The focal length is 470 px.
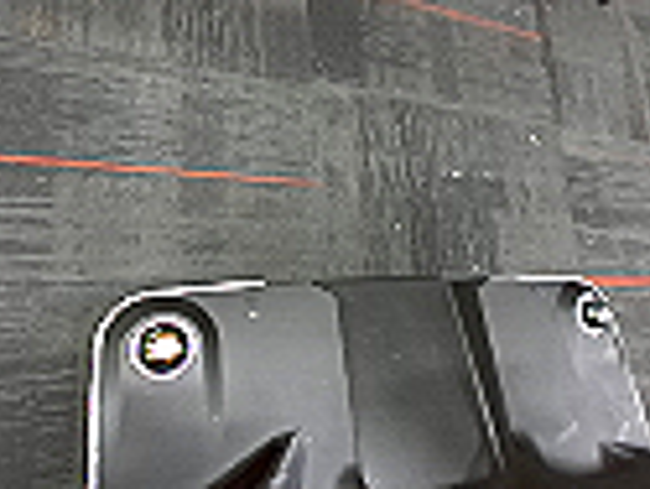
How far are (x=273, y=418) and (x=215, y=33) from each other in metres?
0.681

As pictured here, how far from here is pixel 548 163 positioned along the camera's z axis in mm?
1061

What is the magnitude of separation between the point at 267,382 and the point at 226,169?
0.438 meters

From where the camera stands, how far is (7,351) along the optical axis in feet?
2.041

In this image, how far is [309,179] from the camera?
0.838 m

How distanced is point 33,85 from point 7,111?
0.176 feet

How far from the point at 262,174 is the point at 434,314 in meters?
0.397

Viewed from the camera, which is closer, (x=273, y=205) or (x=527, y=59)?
(x=273, y=205)

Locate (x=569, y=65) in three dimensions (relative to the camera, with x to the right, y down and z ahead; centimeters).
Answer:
(63.7, -46.8, 117.3)

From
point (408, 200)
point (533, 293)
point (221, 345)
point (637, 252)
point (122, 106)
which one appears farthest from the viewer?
point (637, 252)

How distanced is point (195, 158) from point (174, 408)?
461 mm

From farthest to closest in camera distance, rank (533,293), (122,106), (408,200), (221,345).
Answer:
(408,200), (122,106), (533,293), (221,345)

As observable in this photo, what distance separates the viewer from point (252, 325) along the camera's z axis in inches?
18.27

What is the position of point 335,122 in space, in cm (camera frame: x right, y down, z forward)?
(2.2, -23.0, 88.5)

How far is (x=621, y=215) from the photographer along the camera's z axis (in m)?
1.104

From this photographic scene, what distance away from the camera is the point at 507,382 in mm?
550

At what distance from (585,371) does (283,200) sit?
0.531 m

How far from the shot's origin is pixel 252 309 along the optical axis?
18.51 inches

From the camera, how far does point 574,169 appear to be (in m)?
1.085

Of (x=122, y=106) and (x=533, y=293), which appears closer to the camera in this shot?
(x=533, y=293)

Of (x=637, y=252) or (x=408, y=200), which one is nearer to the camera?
(x=408, y=200)

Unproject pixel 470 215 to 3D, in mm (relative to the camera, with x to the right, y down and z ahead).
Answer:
(303, -59, 947)

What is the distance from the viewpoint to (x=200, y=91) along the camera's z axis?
804 mm
